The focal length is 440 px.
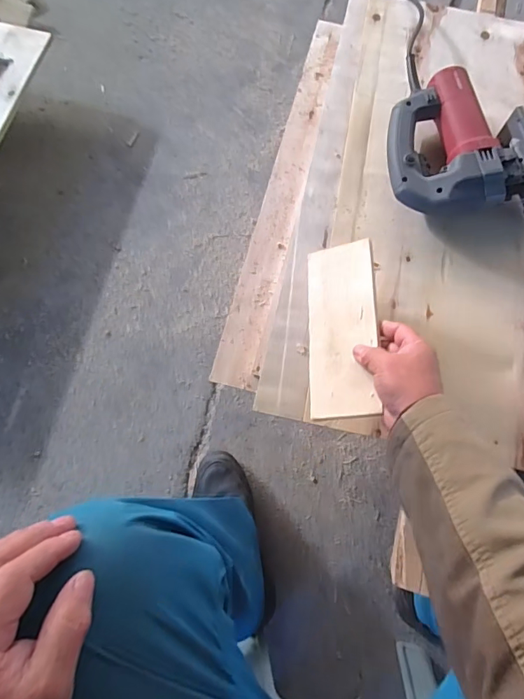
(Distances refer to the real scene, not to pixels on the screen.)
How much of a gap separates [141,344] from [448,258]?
591mm

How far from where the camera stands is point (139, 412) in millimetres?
871

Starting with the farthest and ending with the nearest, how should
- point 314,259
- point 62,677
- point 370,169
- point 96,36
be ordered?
point 96,36, point 370,169, point 314,259, point 62,677

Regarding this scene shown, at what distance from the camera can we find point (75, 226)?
0.978 m

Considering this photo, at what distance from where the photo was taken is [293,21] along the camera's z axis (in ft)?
3.468

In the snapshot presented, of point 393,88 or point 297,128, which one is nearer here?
point 393,88

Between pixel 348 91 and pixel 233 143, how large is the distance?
36.0 cm

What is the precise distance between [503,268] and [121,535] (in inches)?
23.25

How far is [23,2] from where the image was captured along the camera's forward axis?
1.127 m

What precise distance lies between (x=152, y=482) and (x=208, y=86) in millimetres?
895

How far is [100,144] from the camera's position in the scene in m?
1.026

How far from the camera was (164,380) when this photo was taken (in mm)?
879

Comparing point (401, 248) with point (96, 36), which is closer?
point (401, 248)

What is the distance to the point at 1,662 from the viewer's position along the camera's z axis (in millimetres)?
296

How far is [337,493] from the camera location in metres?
0.823

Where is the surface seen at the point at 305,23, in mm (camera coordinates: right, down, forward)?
(112, -832, 1052)

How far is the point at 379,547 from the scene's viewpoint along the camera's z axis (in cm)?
80.1

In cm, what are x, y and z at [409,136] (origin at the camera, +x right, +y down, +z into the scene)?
(22.2, -32.0, 62.3)

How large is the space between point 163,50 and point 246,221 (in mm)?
534

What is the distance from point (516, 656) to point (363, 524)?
53.3 centimetres

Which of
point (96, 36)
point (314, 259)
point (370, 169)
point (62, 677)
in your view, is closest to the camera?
point (62, 677)

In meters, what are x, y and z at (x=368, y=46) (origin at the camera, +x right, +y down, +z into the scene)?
(0.185, -0.529, 0.715)

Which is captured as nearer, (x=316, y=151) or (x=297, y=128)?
(x=316, y=151)
